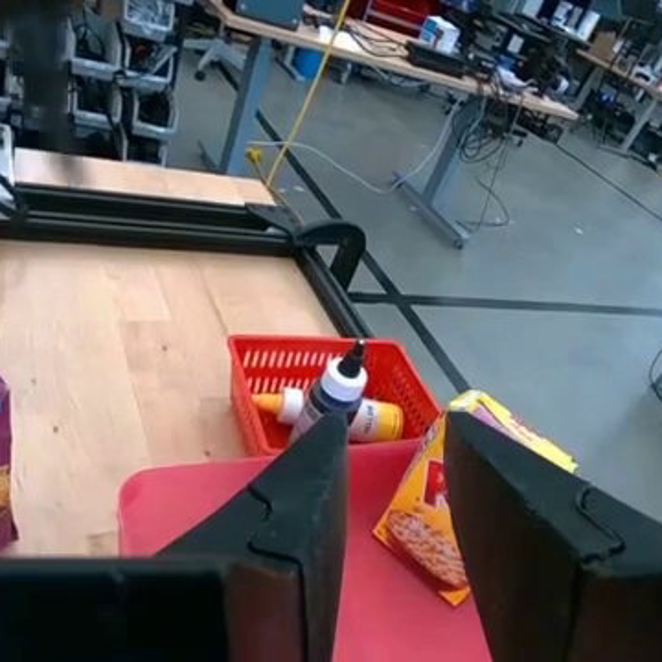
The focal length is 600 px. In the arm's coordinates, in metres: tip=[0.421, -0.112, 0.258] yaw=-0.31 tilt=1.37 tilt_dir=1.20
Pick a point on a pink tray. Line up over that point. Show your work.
Pink tray: at (399, 624)
Where the gripper would land: below the image
Error right in the image ≈ 0.110 m
Error up in the image ≈ 0.131 m
Image right, in the arm's axes = (cos(yaw), sin(yaw)) = (cos(-0.31), sin(-0.31)) = (0.952, -0.305)
Image up, in the arm's axes = (-sin(yaw), cos(yaw)) = (0.305, 0.952)
Move = error right × image right + error up × image up = 0.110 × (0.952, -0.305) + 0.131 × (0.305, 0.952) = (0.145, 0.091) m
Target = tip + move = (0.421, -0.112) + (0.145, 0.091) = (0.566, -0.021) m
Distance to move = √(0.145² + 0.091²) = 0.171 m
Lined up already (within 0.02 m)? 0.171 ≥ 0.02, so no
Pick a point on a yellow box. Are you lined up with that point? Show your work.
Yellow box: at (412, 530)
Where the gripper would land: below the image
Error right in the image ≈ 0.110 m
Error up in the image ≈ 0.174 m
Image right, in the arm's axes = (cos(yaw), sin(yaw)) = (cos(-0.31), sin(-0.31)) = (0.952, -0.305)
Image up, in the arm's axes = (-sin(yaw), cos(yaw)) = (0.305, 0.952)
Move = error right × image right + error up × image up = 0.110 × (0.952, -0.305) + 0.174 × (0.305, 0.952) = (0.158, 0.132) m
Target = tip + move = (0.421, -0.112) + (0.158, 0.132) = (0.579, 0.020) m
Distance to move = √(0.158² + 0.132²) = 0.206 m
Lined up (within 0.02 m)? 0.206 ≥ 0.02, so no
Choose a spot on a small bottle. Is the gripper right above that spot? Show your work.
Small bottle: at (335, 394)
Where the gripper would land: below the image
Error right in the image ≈ 0.039 m
Error up in the image ≈ 0.217 m
Image right, in the arm's axes = (cos(yaw), sin(yaw)) = (cos(-0.31), sin(-0.31)) = (0.952, -0.305)
Image up, in the arm's axes = (-sin(yaw), cos(yaw)) = (0.305, 0.952)
Move = error right × image right + error up × image up = 0.039 × (0.952, -0.305) + 0.217 × (0.305, 0.952) = (0.103, 0.195) m
Target = tip + move = (0.421, -0.112) + (0.103, 0.195) = (0.524, 0.083) m
Distance to move = √(0.103² + 0.195²) = 0.221 m
Lined up (within 0.02 m)? 0.221 ≥ 0.02, so no
